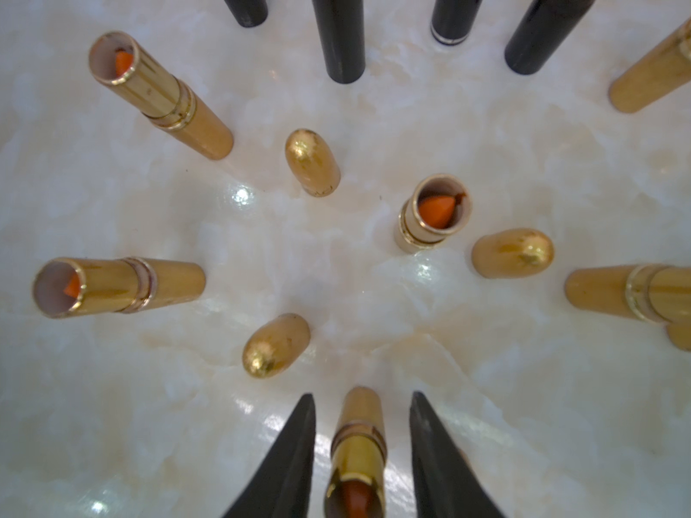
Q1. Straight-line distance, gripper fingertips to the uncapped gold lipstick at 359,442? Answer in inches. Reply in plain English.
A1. Approximately 0.3 inches.

